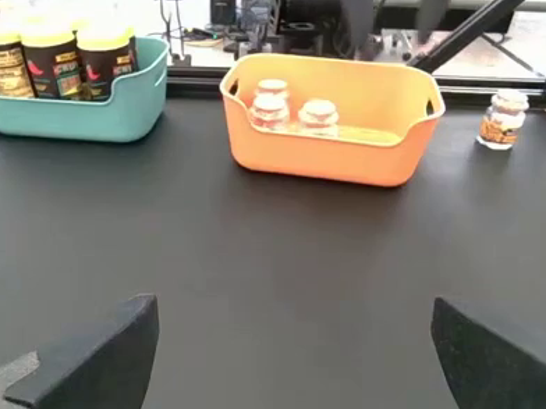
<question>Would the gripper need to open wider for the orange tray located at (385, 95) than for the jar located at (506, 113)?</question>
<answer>Yes.</answer>
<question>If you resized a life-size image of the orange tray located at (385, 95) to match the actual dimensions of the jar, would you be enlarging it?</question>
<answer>No.</answer>
